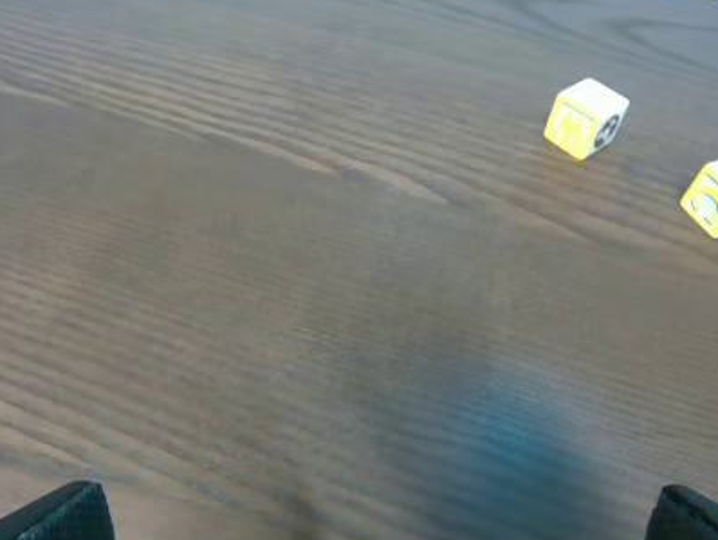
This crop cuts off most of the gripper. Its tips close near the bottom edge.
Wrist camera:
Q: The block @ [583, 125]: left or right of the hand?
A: right
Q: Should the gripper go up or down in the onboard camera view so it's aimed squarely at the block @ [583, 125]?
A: up
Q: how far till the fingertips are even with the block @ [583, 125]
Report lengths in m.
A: 0.270
